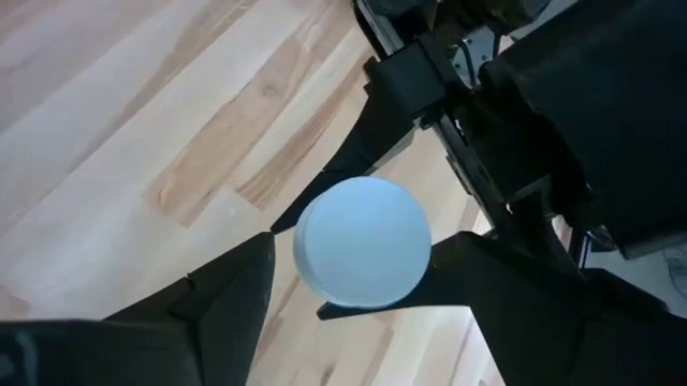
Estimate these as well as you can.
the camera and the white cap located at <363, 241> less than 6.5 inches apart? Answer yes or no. yes
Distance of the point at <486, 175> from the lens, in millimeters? 107
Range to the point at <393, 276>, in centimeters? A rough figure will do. 10
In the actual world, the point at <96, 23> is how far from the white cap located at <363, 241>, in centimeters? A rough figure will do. 30
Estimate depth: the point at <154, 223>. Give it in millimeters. 265
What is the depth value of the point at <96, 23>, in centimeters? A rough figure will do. 27
